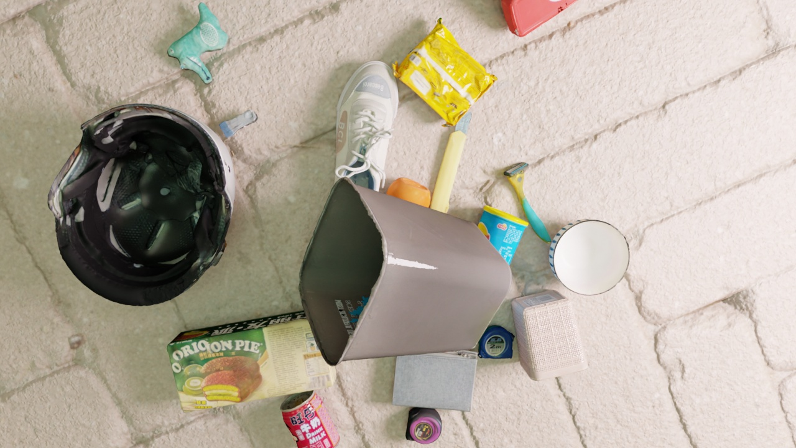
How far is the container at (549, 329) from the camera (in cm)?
88.8
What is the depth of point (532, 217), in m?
0.870
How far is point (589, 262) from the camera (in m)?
0.847
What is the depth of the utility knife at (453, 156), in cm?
87.5
